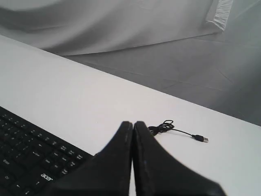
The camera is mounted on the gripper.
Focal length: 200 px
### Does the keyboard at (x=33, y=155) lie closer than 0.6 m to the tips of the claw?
Yes

